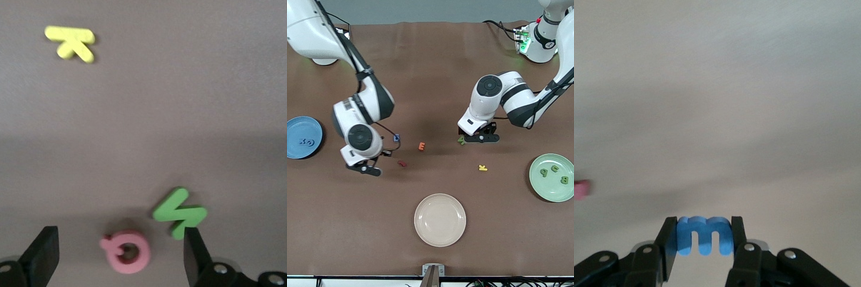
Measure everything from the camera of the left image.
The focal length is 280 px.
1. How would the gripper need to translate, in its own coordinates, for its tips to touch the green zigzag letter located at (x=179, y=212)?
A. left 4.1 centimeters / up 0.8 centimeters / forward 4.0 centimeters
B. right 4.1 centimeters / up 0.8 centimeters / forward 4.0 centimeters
B. right 4.1 centimeters / up 0.8 centimeters / forward 4.0 centimeters
